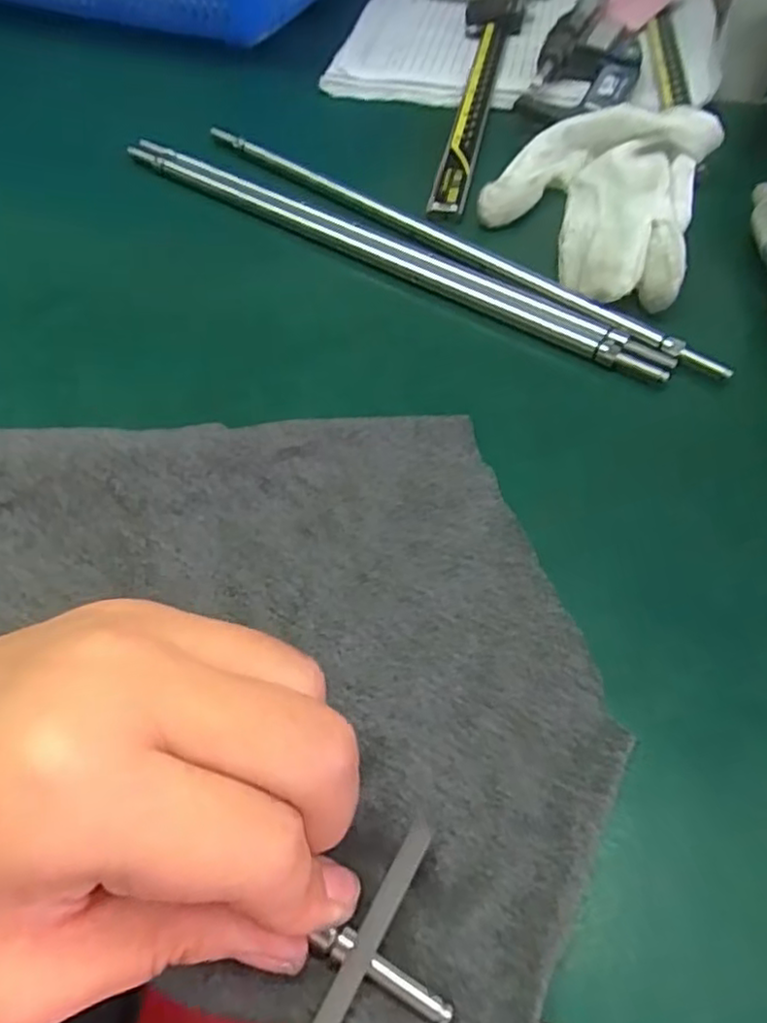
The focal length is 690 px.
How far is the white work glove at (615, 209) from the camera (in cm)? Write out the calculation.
Opposite edges: (476, 207), (692, 207)
Physical size ≈ 9.3 cm
Apparent size = 692 - 476 = 216 px
Distance from the camera = focal length * physical size / apparent size = 690 * 9.3 / 216 = 29.7 cm
